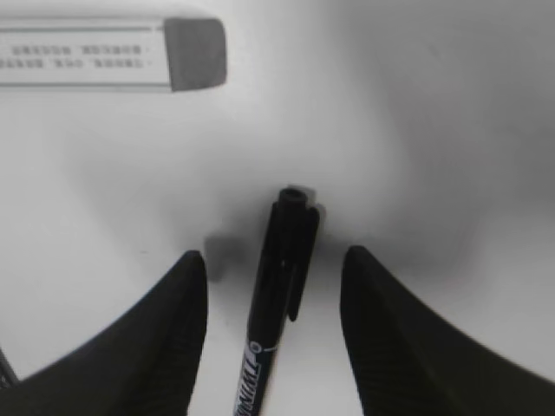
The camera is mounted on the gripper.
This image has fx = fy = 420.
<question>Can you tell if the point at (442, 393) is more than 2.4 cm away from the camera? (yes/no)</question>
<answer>Yes.</answer>
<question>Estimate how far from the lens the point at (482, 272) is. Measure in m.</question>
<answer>About 0.122 m.</answer>
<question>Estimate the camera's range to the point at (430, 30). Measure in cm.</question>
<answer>About 9.6 cm.</answer>
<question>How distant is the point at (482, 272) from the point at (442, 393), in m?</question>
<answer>About 0.072 m.</answer>
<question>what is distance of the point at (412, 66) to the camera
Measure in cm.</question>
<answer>About 10.0 cm.</answer>
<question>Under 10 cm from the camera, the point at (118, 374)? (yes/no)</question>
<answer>Yes.</answer>
